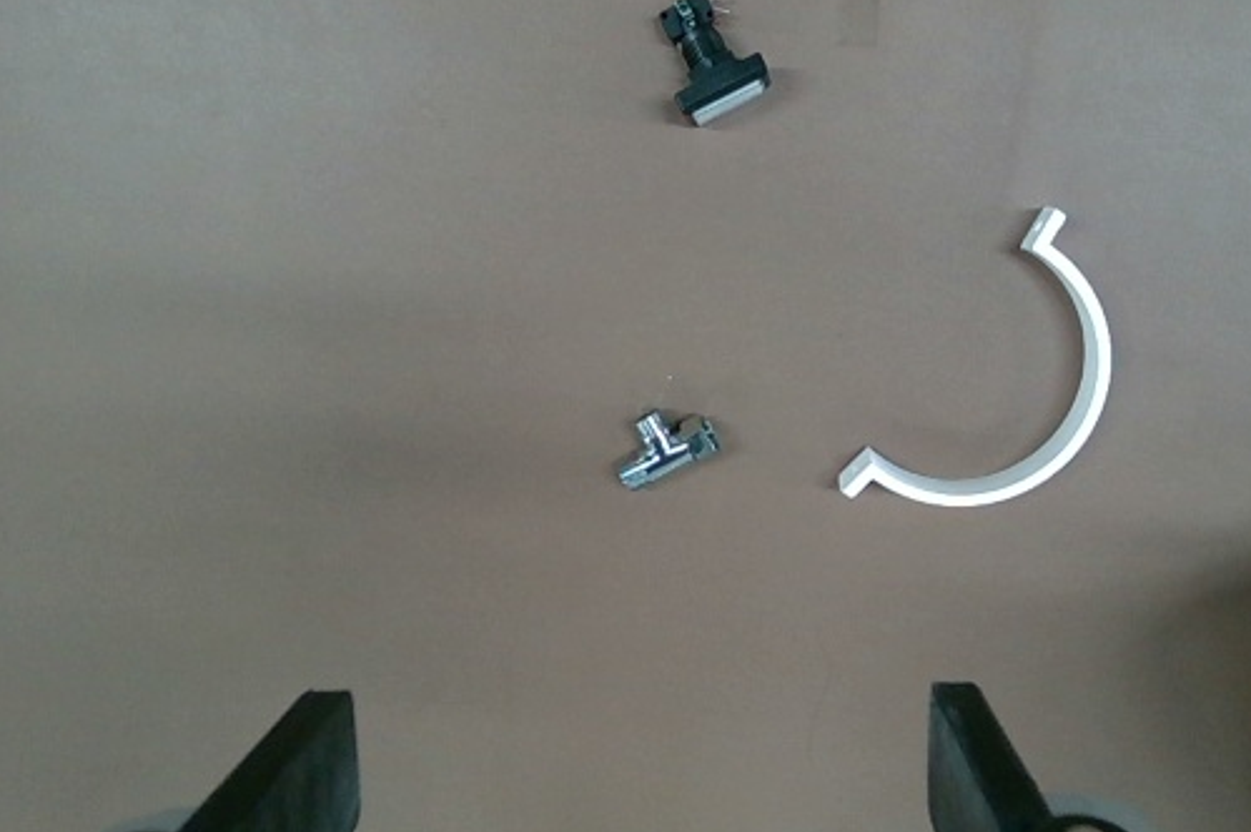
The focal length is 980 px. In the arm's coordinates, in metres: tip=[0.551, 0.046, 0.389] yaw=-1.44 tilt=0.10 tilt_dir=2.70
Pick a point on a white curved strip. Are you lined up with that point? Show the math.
White curved strip: at (978, 492)
Spot straight below the gripper: (728, 333)
Offset right in the picture ≈ 0.141 m
Offset up in the picture ≈ -0.091 m
Picture right, in the arm's axes = (cos(yaw), sin(yaw)) = (cos(-1.44), sin(-1.44)) = (0.130, -0.991)
Picture up, in the arm's axes = (-sin(yaw), cos(yaw)) = (0.991, 0.130)
Move = offset right × picture right + offset up × picture up = 0.141 × (0.130, -0.991) + (-0.091) × (0.991, 0.130) = (-0.072, -0.152) m
Goal = tip + move = (0.551, 0.046) + (-0.072, -0.152) = (0.479, -0.106) m
Distance to move = √((-0.072)² + (-0.152)²) = 0.168 m
Lined up (within 0.02 m)? 0.168 ≥ 0.02, so no
